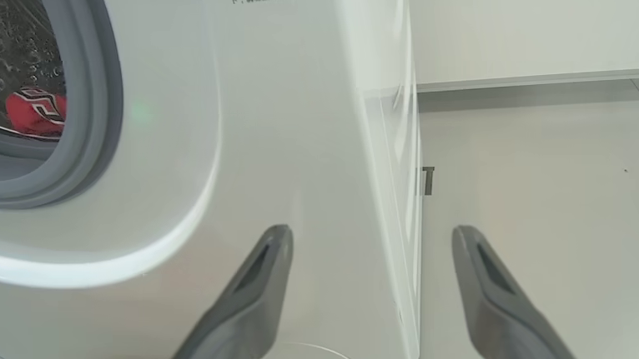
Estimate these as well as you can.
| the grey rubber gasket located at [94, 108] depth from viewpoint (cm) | 27 |
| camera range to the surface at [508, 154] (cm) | 74 |
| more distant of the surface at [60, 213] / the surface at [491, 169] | surface at [491, 169] |
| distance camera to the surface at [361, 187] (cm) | 25 |
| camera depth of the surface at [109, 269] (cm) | 35 |
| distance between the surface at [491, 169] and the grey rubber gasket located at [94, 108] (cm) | 63 |
